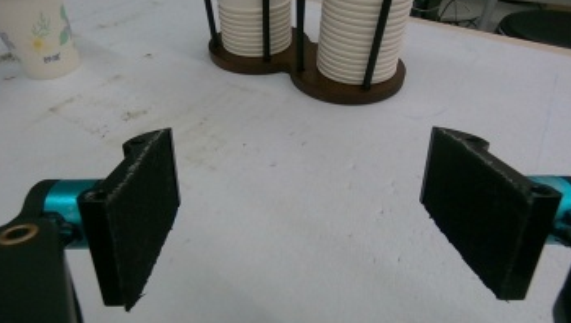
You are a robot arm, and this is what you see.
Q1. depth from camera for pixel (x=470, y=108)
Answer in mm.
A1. roughly 303 millimeters

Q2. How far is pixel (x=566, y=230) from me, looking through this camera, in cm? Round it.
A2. roughly 8 centimeters

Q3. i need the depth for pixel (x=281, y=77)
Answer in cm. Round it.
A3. roughly 34 centimeters

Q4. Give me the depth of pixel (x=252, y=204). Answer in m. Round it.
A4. roughly 0.22 meters

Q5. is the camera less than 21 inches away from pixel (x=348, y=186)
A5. yes

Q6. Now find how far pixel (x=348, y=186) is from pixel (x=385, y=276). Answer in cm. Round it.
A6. roughly 7 centimeters

